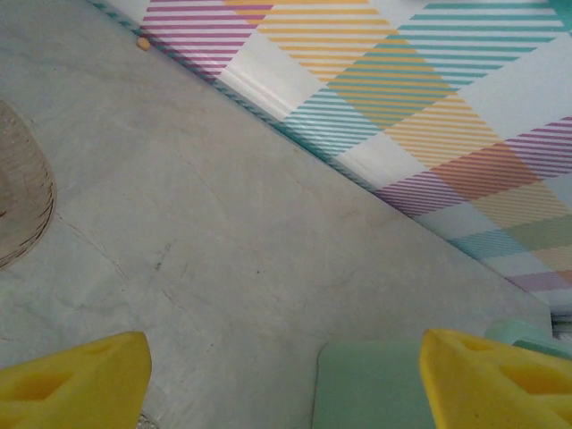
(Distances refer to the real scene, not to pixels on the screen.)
Prompt: Please give distance of point <274, 75> from point <243, 45>. Tell me briefly.
Response: I'd say 44 mm.

Prompt: Point <98, 353> is less than 40 mm from camera, true?
Response: No.

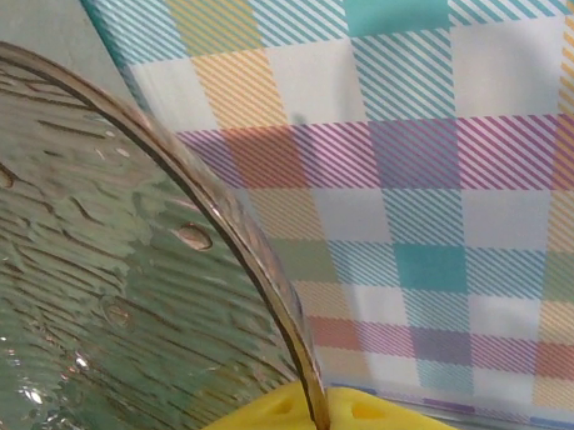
Prompt: Please give distance of point <248, 136> from point <565, 3>. Tell me briefly.
Response: I'd say 336 mm.

Prompt: Point <523, 314> is less than 890 mm from camera, true?
Response: Yes.

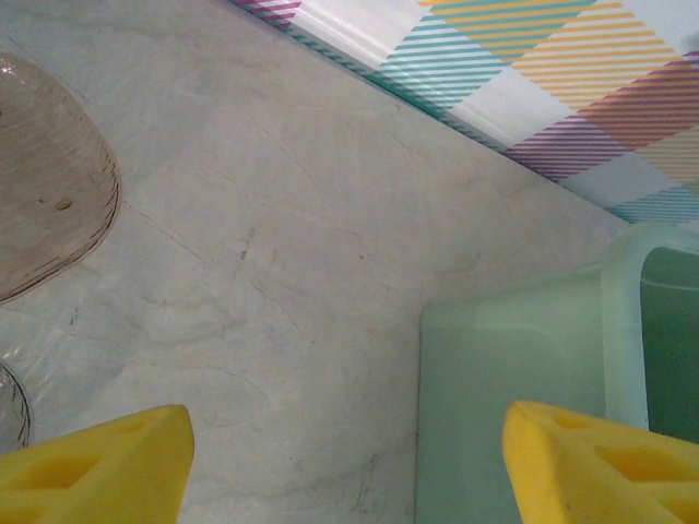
Prompt: Please give distance of point <107, 132> from point <439, 94>. Tell me briefly.
Response: I'd say 295 mm.

Prompt: Point <107, 33> is less than 600 mm from camera, true?
Response: Yes.

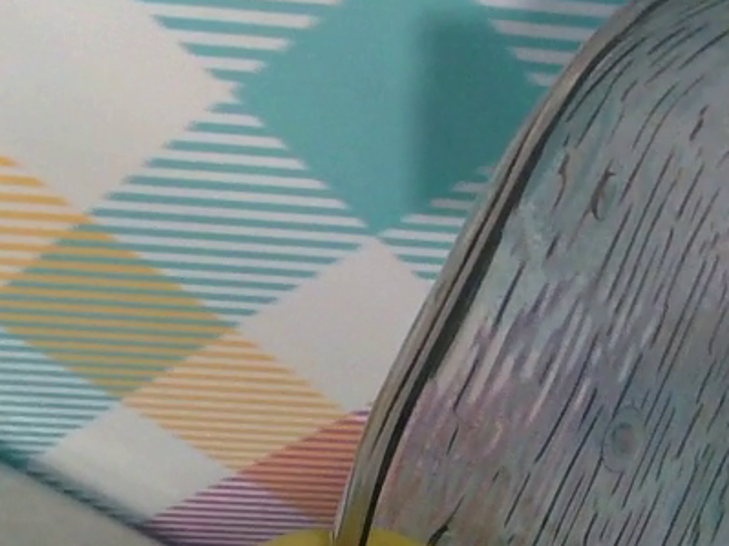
Prompt: Please give distance of point <258, 42> from point <126, 50>. Tell me briefly.
Response: I'd say 47 mm.

Prompt: Point <413, 283> is less than 200 mm from camera, true?
Response: No.

